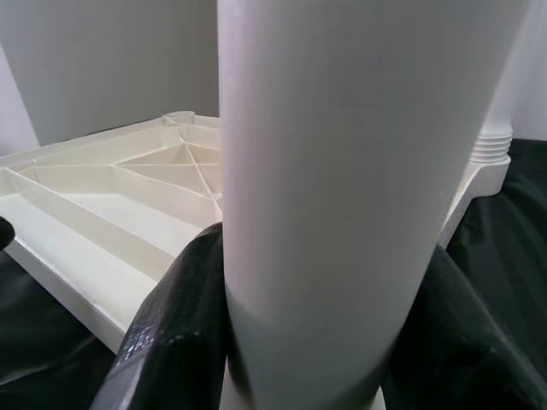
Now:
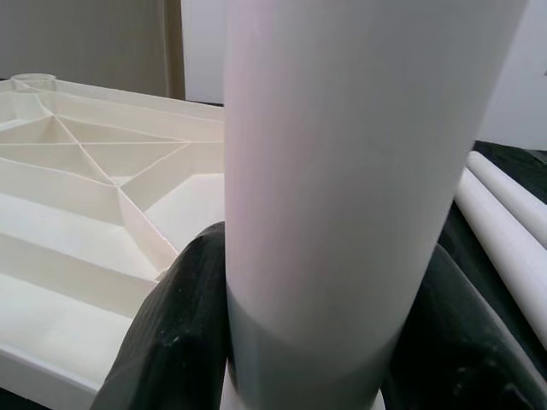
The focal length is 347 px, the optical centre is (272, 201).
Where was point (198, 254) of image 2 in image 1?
on the gripper
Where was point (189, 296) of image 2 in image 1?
on the gripper
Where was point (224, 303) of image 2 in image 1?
on the gripper
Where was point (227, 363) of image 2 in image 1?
on the gripper
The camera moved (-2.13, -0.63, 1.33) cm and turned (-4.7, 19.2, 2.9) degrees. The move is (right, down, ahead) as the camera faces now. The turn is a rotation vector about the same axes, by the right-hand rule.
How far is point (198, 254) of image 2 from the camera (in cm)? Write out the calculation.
Match in image 1: it moves with the camera, so can't triangulate
Depth ~ 6.7 cm
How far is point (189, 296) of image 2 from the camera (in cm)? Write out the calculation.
Match in image 1: it moves with the camera, so can't triangulate
Depth ~ 5.8 cm
